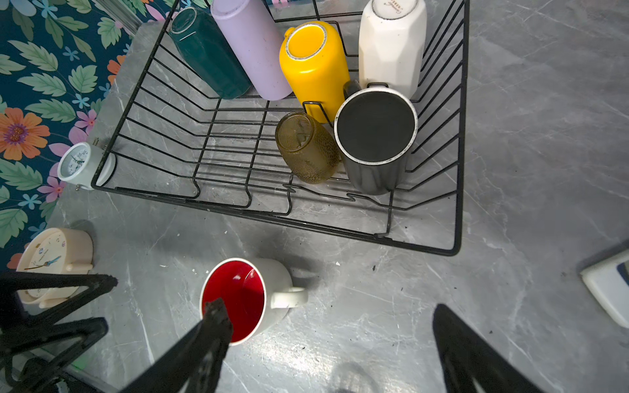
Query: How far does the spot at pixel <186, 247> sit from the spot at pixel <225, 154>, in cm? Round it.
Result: 16 cm
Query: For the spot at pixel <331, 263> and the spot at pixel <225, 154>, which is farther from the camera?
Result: the spot at pixel <225, 154>
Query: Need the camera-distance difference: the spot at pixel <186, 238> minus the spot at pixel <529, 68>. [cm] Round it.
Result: 6 cm
